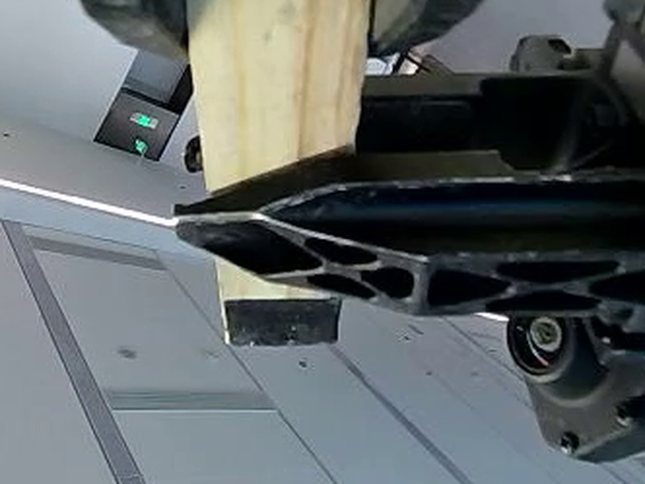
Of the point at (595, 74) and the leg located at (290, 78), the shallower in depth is the leg located at (290, 78).
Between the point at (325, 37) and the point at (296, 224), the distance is 3 centimetres.
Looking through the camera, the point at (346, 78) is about 9 centimetres away.
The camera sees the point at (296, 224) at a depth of 10 centimetres.
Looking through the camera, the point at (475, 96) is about 13 centimetres away.
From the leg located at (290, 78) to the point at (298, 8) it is 1 centimetre.
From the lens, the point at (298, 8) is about 8 centimetres away.
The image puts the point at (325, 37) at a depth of 8 centimetres.
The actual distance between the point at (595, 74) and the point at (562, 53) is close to 2 centimetres.
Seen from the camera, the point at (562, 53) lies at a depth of 14 centimetres.
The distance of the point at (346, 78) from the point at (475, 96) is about 5 centimetres.
